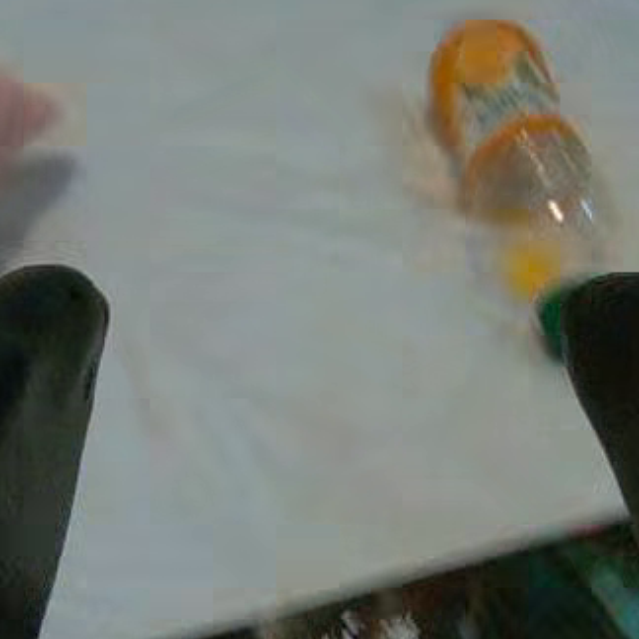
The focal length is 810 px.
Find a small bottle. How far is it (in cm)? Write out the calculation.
Position in the image: (519, 156)
Endpoints: (458, 180), (572, 126)
Size in the image = √((572 − 458)² + (180 − 126)²) = 126 px
Physical size ≈ 5.5 cm
Distance = focal length × physical size ÷ size in the image = 810 × 5.5 ÷ 126 = 35.4 cm
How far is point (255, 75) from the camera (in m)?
0.433
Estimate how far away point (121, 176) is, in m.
0.373
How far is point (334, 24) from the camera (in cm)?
47.2
